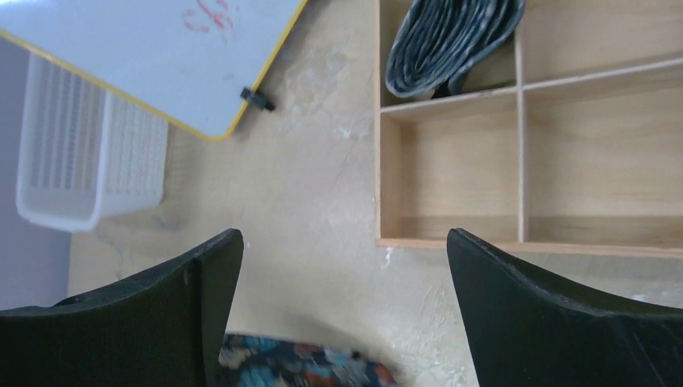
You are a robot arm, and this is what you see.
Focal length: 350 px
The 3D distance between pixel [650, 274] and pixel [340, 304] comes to 25.5cm.
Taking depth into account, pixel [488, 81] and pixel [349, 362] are 28.3cm apart.
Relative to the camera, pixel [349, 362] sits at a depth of 33.3cm.
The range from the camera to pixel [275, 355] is 33.7cm.
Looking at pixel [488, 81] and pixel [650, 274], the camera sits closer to pixel [650, 274].
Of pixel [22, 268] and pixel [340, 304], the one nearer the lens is pixel [340, 304].
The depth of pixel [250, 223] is 43.1cm.
